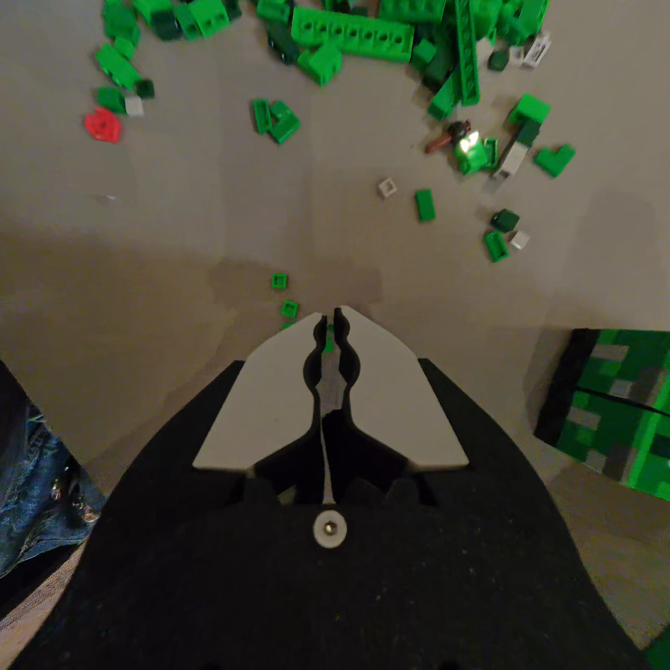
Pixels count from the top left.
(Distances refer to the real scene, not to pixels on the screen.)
The distance from point (52,501) to point (23,503) is 2 cm.
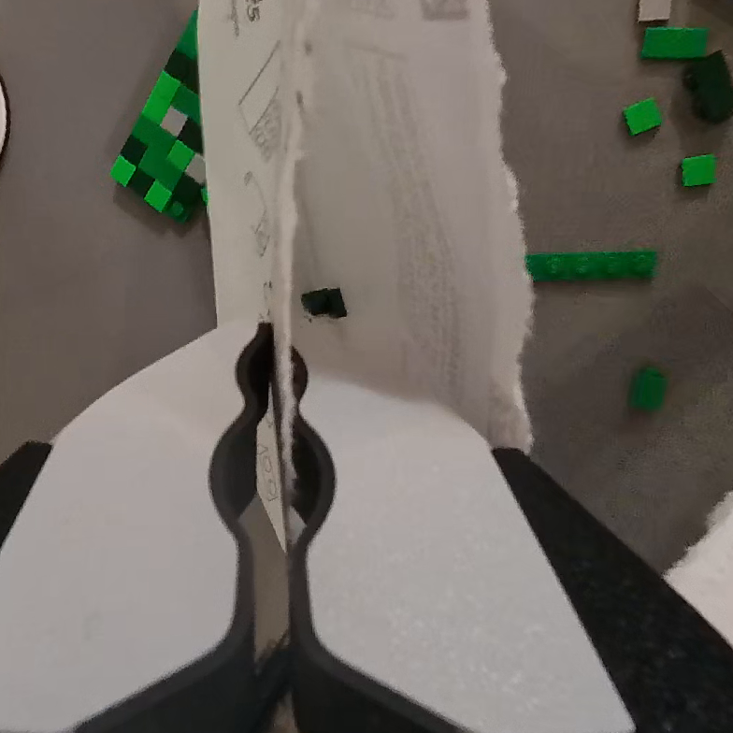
The distance from point (515,468) to point (379,21) is 6 cm.
